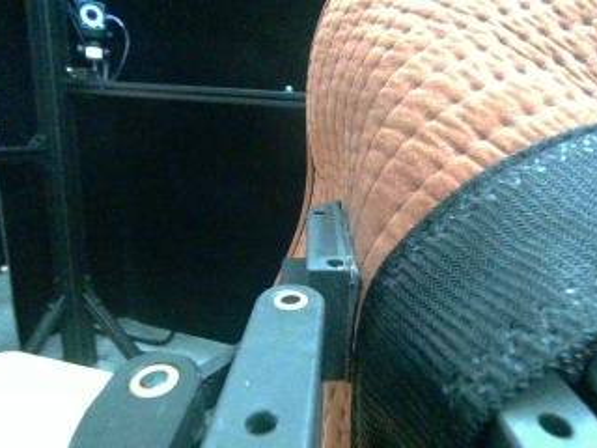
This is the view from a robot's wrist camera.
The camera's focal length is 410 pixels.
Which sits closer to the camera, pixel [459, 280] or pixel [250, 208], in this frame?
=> Pixel [459, 280]
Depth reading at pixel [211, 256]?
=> 1.40 meters
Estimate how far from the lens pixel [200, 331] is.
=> 1.53 meters
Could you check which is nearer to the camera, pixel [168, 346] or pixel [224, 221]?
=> Pixel [224, 221]
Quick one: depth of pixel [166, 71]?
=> 1.27 meters
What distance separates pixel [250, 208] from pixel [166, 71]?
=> 0.49 meters
